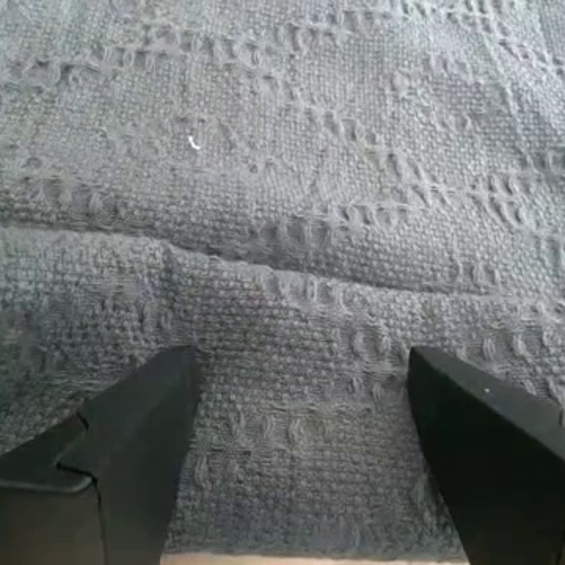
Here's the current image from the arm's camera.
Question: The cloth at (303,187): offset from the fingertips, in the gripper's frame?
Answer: 1 mm right, then 32 mm up, then 40 mm forward

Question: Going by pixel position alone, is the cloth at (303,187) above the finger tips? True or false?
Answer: true

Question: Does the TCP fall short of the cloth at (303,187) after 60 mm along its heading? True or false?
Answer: false

